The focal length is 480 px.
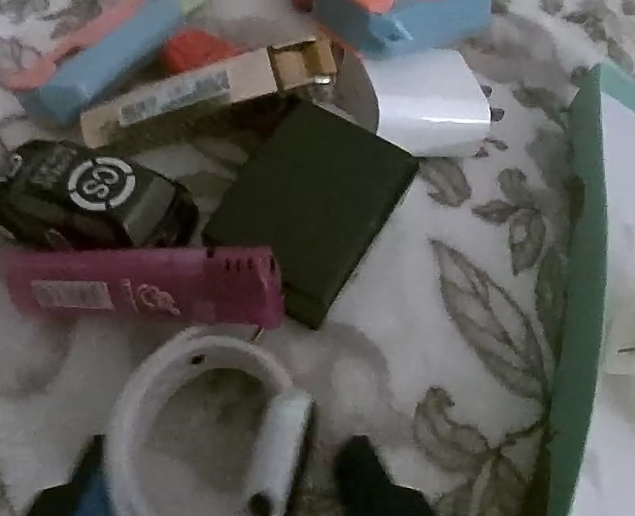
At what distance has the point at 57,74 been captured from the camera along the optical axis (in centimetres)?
13.3

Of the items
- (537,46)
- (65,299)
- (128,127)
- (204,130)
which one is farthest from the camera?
(537,46)

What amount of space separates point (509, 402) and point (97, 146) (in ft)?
0.490

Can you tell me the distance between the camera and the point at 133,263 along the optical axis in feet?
0.353

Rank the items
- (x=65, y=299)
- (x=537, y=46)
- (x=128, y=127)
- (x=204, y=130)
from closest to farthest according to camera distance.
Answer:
(x=65, y=299) < (x=128, y=127) < (x=204, y=130) < (x=537, y=46)

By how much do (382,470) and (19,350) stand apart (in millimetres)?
106

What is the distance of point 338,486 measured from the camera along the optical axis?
11.4cm

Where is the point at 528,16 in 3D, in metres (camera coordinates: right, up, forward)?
(0.115, 0.127, 0.211)

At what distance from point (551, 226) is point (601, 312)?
0.183ft

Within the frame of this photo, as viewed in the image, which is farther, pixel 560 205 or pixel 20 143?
pixel 560 205

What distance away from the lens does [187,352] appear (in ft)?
0.368

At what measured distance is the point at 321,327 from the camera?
136mm

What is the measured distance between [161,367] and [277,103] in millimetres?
83

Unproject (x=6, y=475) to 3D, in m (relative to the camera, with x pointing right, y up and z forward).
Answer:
(-0.085, -0.059, 0.102)

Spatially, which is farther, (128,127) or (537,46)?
(537,46)

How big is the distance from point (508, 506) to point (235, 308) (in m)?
0.099

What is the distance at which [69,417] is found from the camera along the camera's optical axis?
113 mm

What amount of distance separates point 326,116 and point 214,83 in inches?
1.31

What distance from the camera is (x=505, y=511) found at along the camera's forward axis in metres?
0.119

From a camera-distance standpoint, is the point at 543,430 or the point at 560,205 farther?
the point at 560,205

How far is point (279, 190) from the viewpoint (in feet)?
0.400

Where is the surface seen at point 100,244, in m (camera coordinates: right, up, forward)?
(-0.057, 0.005, 0.117)

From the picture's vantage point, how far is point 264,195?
121 mm
